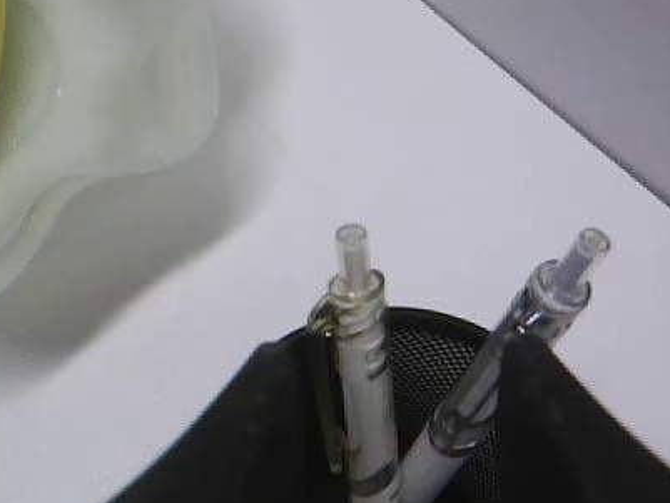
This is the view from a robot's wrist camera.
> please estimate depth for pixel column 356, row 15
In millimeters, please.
303 millimeters
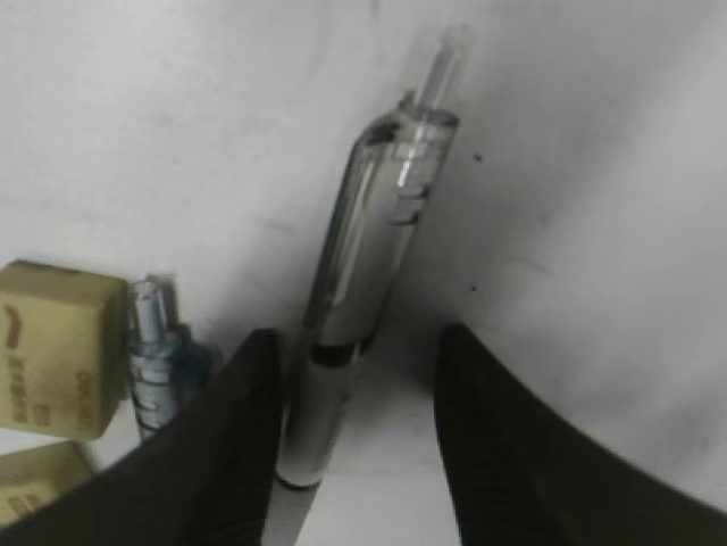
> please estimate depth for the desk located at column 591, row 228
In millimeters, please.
106 millimeters
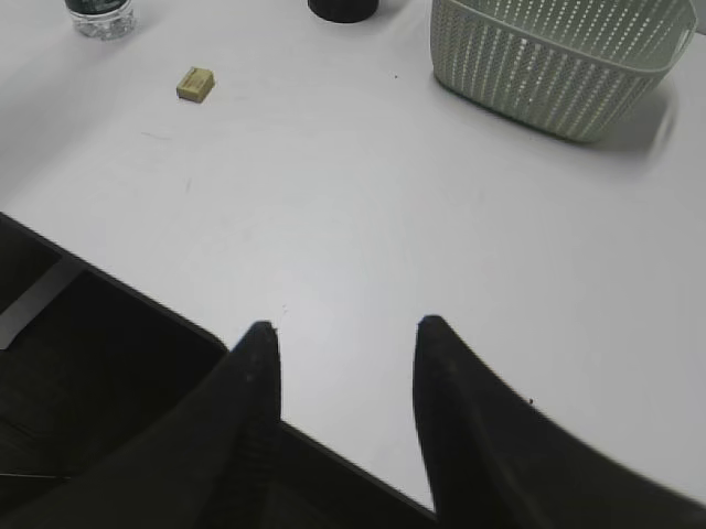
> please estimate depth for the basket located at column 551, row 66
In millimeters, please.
429 millimeters
